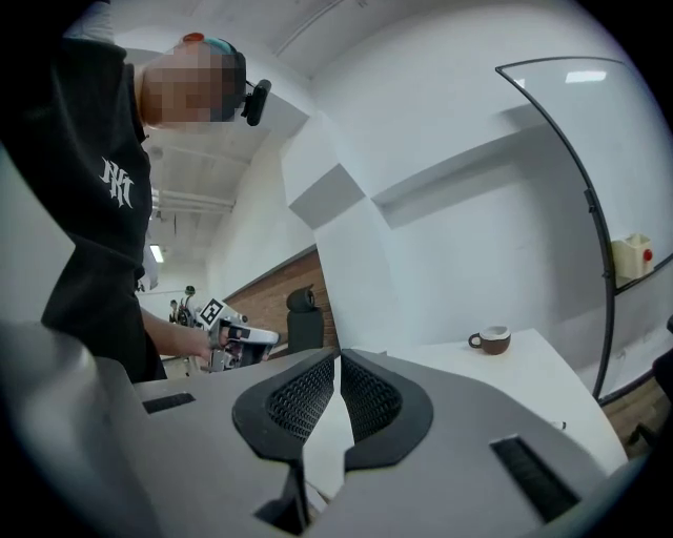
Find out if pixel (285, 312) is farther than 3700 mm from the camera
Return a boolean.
False

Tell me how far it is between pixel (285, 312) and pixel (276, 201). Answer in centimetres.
~108.4 cm

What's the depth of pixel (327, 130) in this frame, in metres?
~0.658 m

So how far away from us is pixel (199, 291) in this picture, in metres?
~3.299 m

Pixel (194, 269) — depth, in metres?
~3.292 m

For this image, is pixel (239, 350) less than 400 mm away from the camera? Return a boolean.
True

